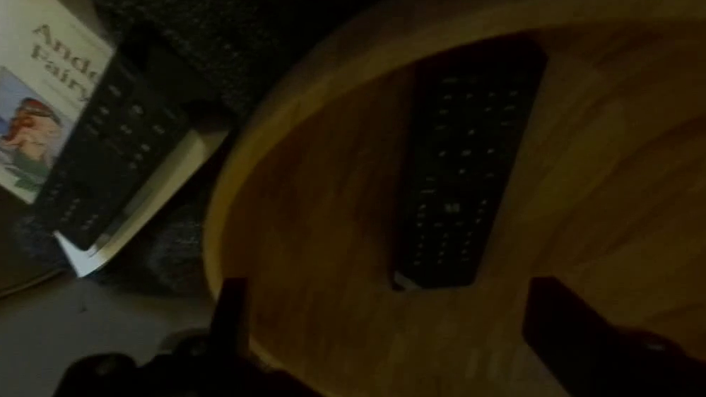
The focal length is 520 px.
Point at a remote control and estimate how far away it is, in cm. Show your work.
Location: (463, 162)
Edge pixels: (406, 150), (509, 175)
Span in pixels = √((509 − 406)² + (175 − 150)²) = 106 px
Actual span ≈ 5.4 cm
Depth = focal length × actual span ÷ span in pixels = 520 × 5.4 ÷ 106 = 26.5 cm
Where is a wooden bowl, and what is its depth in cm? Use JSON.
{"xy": [319, 254], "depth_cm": 31.0}
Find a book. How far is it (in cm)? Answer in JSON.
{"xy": [24, 123], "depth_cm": 30.0}
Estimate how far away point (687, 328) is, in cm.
26.7
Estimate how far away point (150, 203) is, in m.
0.299
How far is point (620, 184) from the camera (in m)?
0.264
